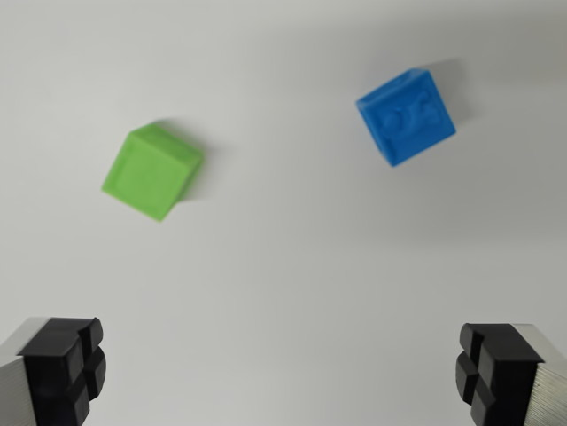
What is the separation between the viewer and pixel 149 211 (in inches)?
14.79

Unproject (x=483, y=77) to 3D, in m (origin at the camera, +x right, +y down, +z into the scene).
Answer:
(0.164, -0.116, 0.384)

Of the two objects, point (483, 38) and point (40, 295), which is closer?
point (483, 38)

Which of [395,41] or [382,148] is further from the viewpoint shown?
[395,41]

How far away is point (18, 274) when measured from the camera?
1.484 ft

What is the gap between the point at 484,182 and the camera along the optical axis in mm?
411

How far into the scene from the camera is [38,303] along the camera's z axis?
1.516 ft

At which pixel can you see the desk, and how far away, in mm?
(292, 266), 442 mm

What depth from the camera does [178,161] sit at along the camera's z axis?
14.40 inches

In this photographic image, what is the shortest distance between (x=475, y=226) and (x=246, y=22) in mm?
275

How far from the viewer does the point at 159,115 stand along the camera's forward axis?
401 millimetres

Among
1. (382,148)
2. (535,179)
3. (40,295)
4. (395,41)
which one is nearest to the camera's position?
(382,148)

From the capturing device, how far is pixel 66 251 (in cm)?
44.3

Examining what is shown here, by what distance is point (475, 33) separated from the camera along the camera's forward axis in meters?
0.374

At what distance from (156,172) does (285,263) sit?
15.3 cm

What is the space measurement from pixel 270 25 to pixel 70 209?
251mm

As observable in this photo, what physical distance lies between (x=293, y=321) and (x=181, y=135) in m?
0.215

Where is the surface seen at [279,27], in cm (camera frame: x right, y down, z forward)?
(-0.9, -15.5, 37.6)
